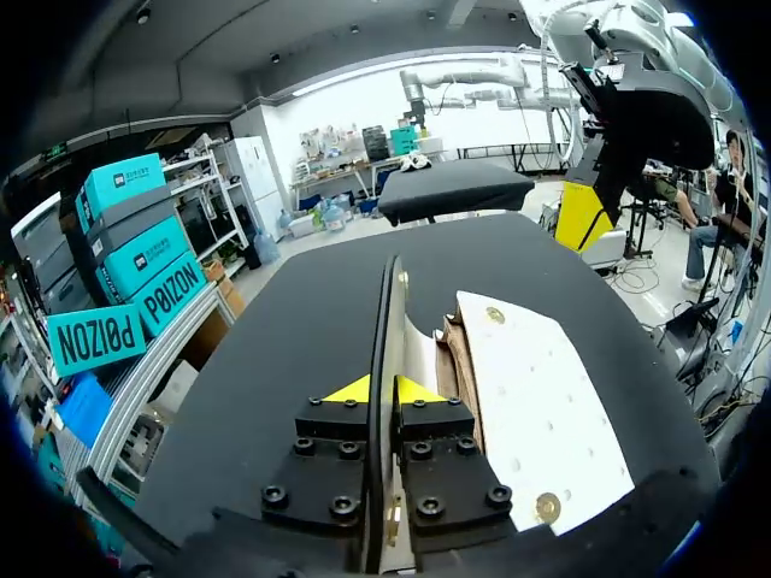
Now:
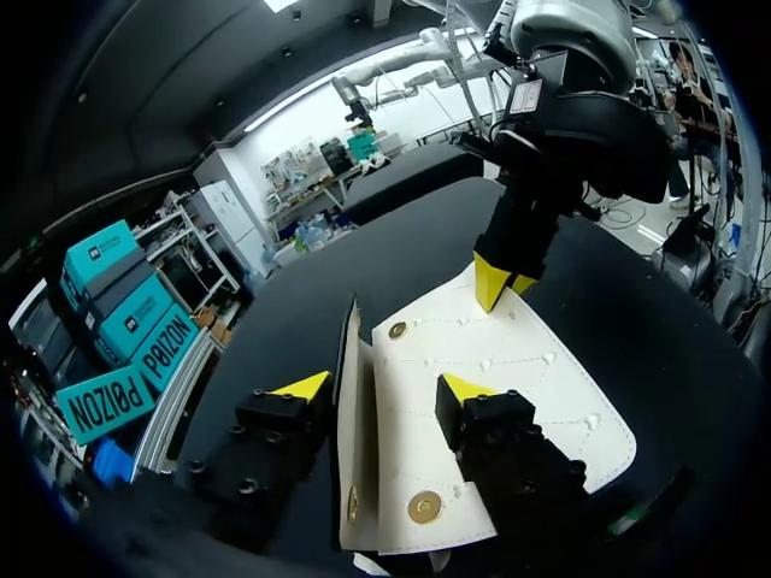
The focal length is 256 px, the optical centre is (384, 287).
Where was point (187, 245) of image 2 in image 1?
[207, 190]
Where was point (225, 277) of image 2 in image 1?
[237, 232]
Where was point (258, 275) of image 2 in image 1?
[270, 238]
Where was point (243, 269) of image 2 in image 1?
[256, 228]
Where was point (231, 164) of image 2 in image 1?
[271, 123]
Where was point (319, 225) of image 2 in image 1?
[342, 206]
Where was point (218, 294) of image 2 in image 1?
[226, 246]
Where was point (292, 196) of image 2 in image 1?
[321, 170]
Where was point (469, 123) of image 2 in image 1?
[512, 147]
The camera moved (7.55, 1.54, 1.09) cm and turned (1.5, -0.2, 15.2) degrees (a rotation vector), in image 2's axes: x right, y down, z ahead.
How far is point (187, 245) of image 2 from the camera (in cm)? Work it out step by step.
Match in image 1: (207, 190)
Lens distortion: too large to triangulate
Depth by eye ≈ 285.0 cm
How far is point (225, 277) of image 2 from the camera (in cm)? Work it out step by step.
Match in image 1: (237, 232)
Lens distortion: too large to triangulate
Depth by eye ≈ 323.2 cm
